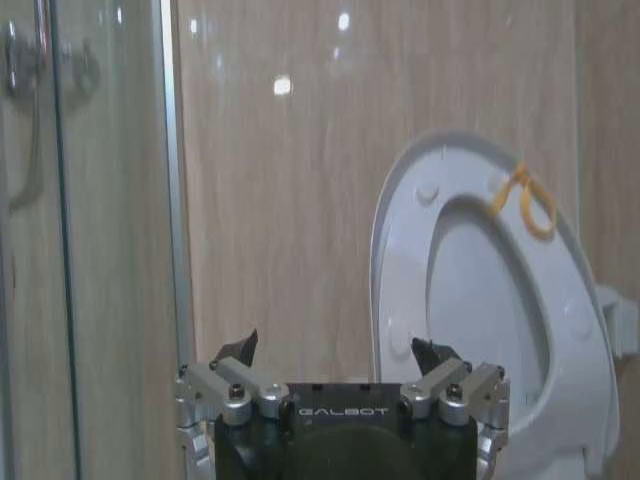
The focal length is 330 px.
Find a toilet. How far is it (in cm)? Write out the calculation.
Position in the image: (465, 279)
Edges: (371, 311), (597, 303)
Span in the image = √((597 - 371)² + (311 - 303)²) = 226 px
True span ≈ 37.3 cm
Depth = focal length · true span / span in the image = 330 · 37.3 / 226 = 54.5 cm
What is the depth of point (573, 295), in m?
0.53
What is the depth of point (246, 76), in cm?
83.5
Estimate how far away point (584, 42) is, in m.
0.86
